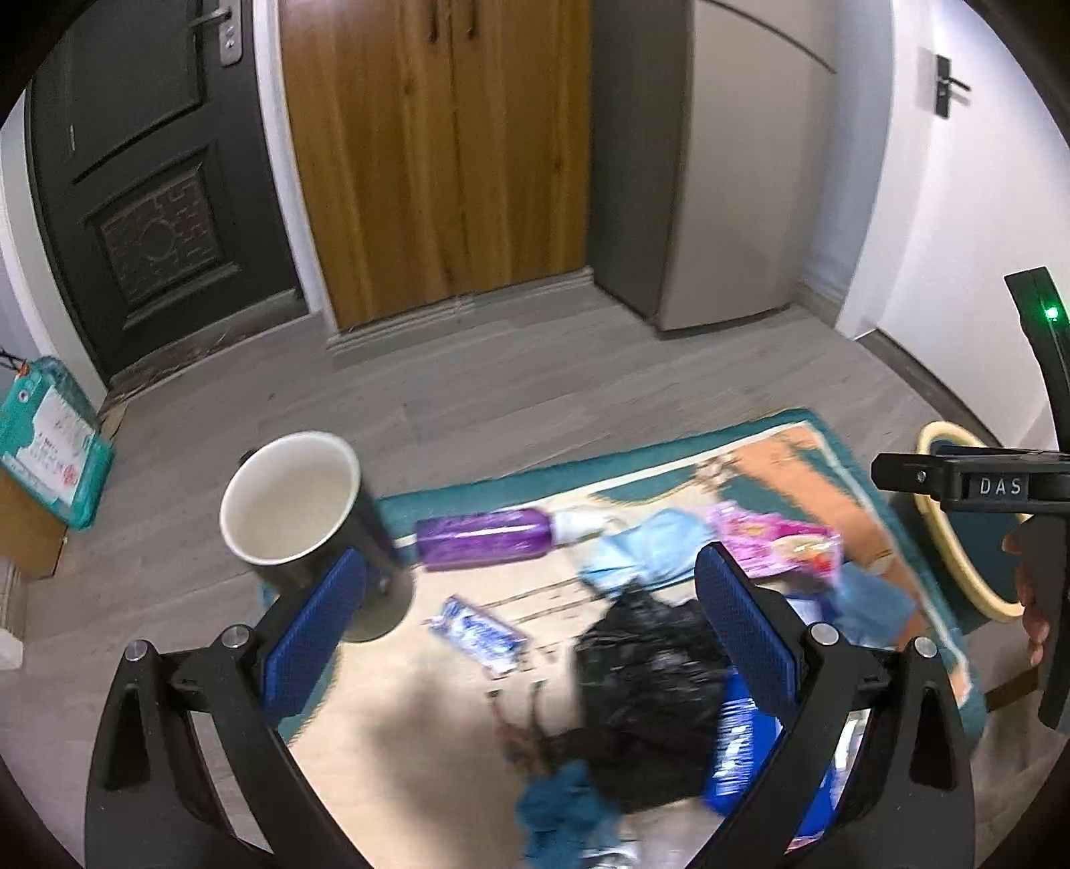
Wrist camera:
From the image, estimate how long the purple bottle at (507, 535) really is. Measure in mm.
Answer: 127 millimeters
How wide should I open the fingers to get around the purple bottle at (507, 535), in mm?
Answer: 34 millimeters
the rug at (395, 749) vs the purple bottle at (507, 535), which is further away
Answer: the purple bottle
